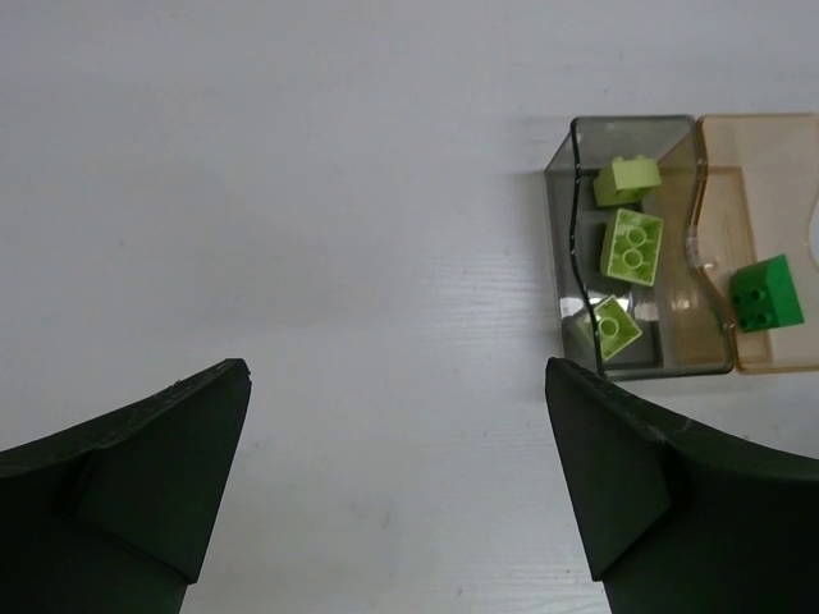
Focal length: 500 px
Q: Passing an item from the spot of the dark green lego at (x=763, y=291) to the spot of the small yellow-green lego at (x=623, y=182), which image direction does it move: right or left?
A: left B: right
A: A
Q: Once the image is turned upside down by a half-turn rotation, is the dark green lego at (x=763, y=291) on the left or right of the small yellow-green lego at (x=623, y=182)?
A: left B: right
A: A
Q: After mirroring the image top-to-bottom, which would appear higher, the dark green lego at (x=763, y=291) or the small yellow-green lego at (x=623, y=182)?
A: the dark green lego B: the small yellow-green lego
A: A
